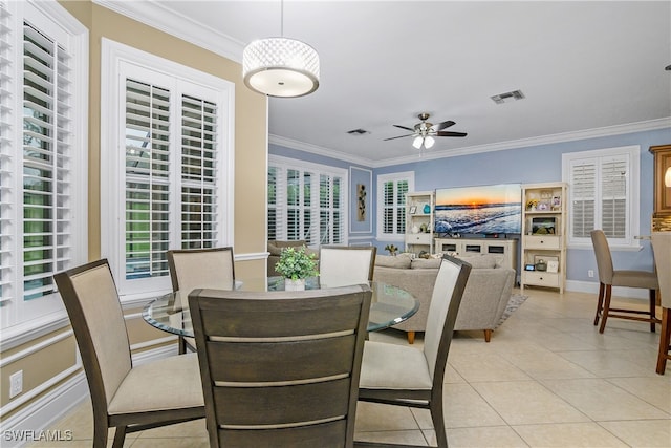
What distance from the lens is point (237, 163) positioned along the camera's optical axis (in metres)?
3.07

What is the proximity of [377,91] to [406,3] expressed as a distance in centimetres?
155

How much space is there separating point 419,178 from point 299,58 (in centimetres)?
607

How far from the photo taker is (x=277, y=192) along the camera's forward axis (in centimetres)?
616

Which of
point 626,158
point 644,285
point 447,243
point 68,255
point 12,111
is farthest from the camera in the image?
point 447,243

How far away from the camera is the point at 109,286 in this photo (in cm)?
150

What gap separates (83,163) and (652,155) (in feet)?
23.0

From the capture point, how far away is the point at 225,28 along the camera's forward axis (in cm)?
277

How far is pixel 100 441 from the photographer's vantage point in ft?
4.08

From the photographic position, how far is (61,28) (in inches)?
80.9

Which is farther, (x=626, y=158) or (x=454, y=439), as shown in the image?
(x=626, y=158)

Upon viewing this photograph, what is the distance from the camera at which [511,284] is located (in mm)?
3355

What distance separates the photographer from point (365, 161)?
795 cm

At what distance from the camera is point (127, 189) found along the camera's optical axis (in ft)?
8.02

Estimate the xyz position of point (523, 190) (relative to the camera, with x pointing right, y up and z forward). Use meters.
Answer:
(3.35, 0.60, 6.07)

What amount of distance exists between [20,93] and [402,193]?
22.6ft

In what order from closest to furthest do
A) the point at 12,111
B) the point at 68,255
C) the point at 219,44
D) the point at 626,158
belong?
1. the point at 12,111
2. the point at 68,255
3. the point at 219,44
4. the point at 626,158

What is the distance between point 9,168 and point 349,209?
626cm

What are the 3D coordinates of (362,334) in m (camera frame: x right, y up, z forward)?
(0.07, -0.30, 0.93)

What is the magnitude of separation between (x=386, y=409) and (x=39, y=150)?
2510 millimetres

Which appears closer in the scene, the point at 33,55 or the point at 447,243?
the point at 33,55

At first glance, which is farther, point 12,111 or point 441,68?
point 441,68

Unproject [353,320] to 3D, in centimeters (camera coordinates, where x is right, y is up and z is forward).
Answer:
(5, -26, 91)
